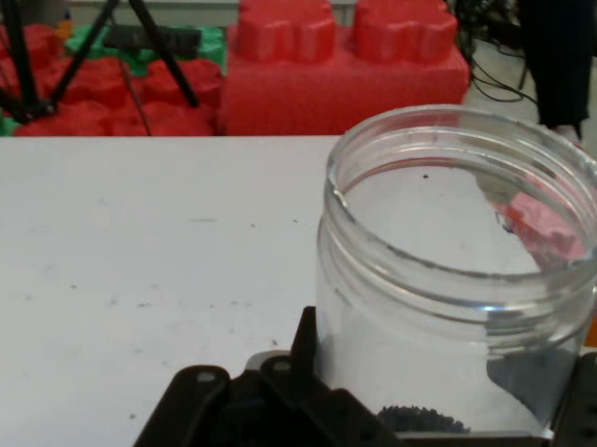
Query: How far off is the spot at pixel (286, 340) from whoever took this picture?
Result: 19 inches
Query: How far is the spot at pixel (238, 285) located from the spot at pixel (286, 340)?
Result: 3 inches
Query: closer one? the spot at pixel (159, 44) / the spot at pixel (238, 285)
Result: The spot at pixel (238, 285)
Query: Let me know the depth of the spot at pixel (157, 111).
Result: 36 inches
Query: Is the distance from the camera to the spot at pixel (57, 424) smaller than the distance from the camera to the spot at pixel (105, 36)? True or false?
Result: True
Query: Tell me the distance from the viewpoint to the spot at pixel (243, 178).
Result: 27 inches
